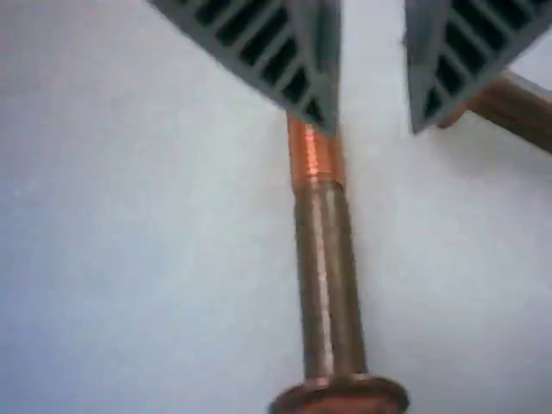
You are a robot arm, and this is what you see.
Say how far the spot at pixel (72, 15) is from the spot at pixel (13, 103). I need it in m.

0.042 meters.

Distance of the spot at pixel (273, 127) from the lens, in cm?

14.7 centimeters.

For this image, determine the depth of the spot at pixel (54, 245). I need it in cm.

17.9 centimeters.

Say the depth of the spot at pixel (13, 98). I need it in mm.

143 millimeters.

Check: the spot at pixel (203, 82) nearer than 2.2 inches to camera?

No.

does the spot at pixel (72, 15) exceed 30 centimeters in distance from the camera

No.

